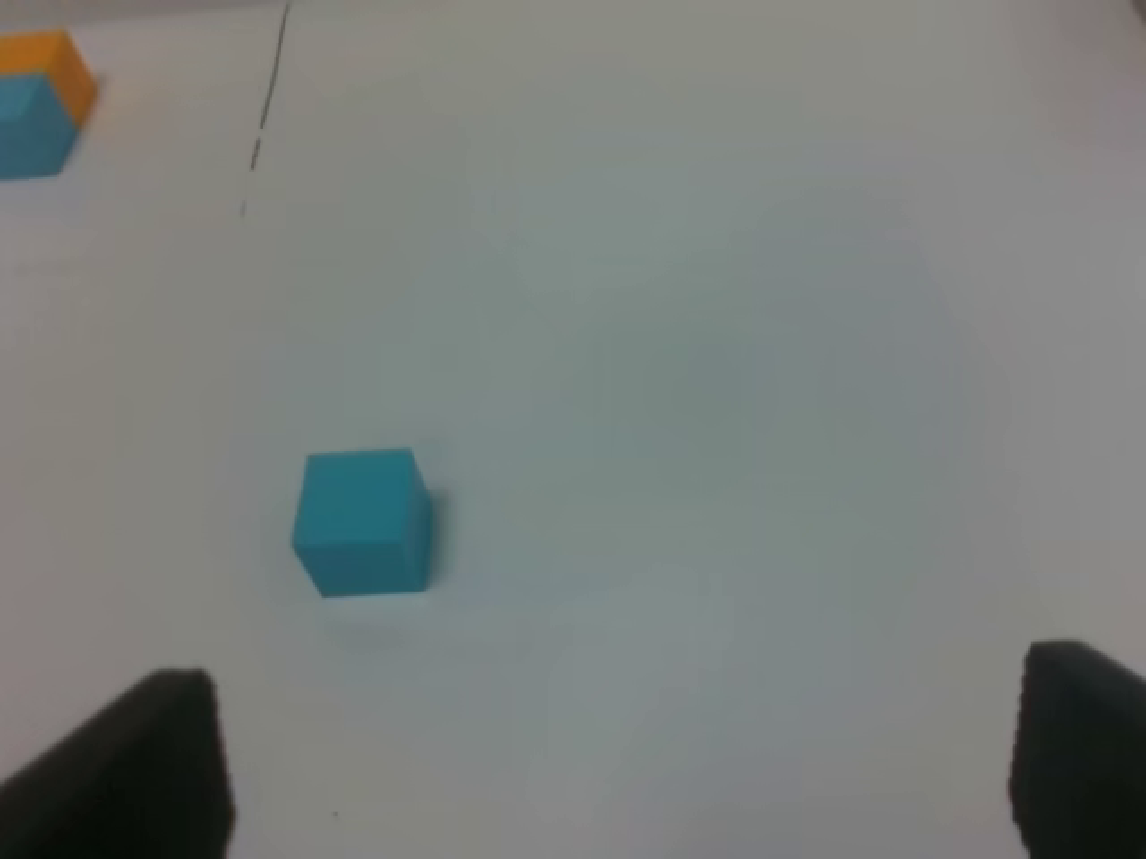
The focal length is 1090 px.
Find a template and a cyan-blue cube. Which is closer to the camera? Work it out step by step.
Template: at (36, 102), depth: about 58.9 cm
Cyan-blue cube: at (364, 521), depth: about 39.4 cm
Depths: 39.4 < 58.9
Closer to the camera: cyan-blue cube
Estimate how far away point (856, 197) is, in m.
0.546
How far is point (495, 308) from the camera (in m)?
0.513
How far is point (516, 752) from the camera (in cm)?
37.5
